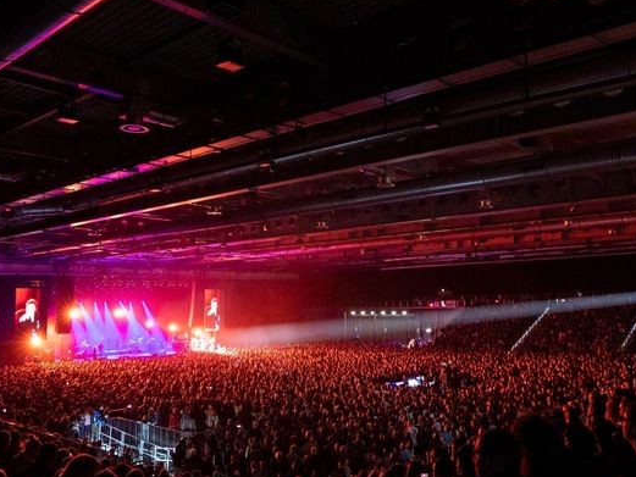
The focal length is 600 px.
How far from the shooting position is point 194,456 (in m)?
10.7

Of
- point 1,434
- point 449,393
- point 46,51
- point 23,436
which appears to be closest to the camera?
point 46,51

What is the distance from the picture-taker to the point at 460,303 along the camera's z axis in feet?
117

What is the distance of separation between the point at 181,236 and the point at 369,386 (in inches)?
280

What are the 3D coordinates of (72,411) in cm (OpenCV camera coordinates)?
(-620, 443, 1557)

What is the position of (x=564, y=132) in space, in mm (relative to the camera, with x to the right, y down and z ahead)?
(2796, -1193, 6732)

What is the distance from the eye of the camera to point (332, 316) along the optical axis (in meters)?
38.0

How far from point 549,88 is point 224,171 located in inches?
158

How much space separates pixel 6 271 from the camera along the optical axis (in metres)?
26.8

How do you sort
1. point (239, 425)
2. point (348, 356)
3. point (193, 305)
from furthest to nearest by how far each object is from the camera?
point (193, 305) > point (348, 356) > point (239, 425)

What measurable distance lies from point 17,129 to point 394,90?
5021mm

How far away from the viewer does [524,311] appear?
3339 centimetres

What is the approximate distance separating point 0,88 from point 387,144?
13.7 feet

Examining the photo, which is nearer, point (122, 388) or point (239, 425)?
point (239, 425)

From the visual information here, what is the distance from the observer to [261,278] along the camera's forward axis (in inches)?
1460

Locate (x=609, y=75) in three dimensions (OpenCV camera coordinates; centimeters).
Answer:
(206, -115, 420)

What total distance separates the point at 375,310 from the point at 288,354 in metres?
10.4

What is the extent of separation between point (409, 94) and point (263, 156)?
2.24 m

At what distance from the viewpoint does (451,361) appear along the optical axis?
24.8 meters

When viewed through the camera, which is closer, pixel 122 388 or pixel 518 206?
pixel 518 206

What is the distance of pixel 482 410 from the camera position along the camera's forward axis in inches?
502

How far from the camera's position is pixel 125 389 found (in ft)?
59.4
